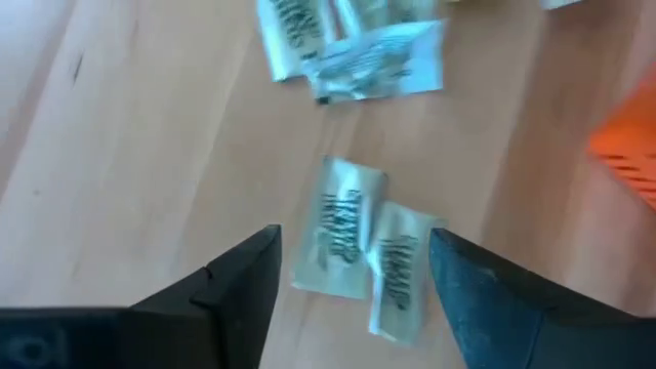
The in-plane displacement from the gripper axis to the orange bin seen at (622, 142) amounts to 4in to the right and 1in up.
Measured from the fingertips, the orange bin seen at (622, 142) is 4in away.
